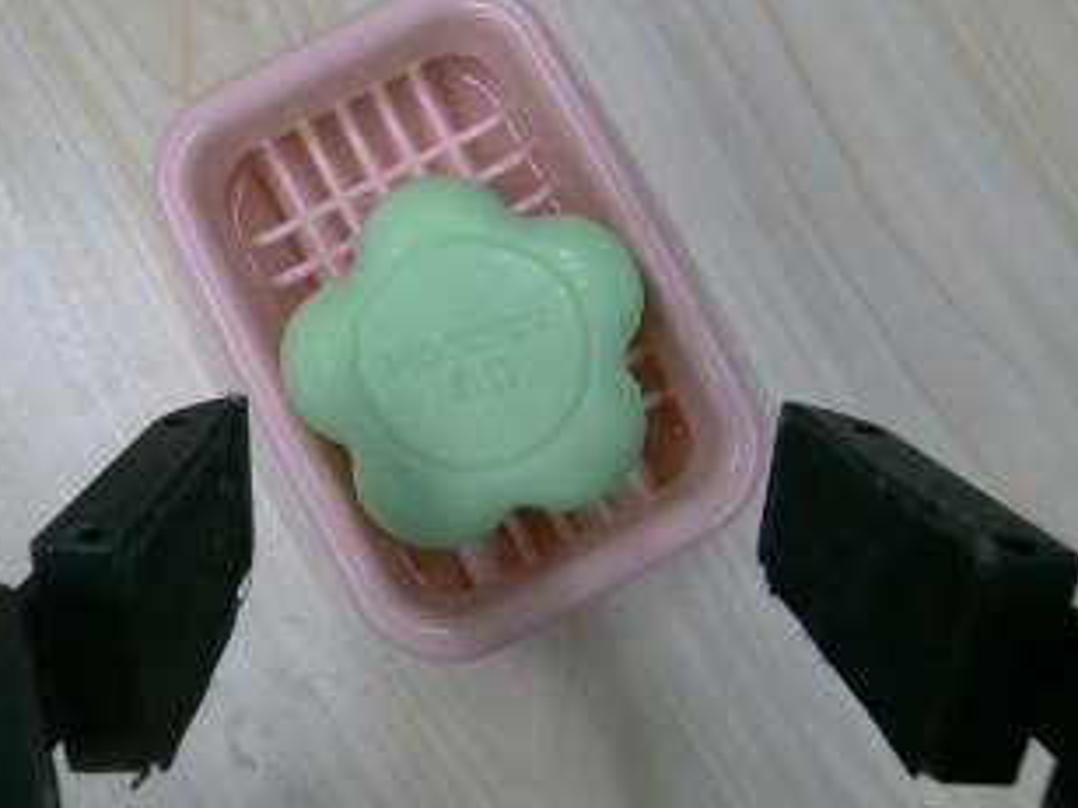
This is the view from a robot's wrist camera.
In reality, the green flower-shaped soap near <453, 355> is 2 in wide.
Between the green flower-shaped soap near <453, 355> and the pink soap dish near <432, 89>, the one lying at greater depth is the pink soap dish.
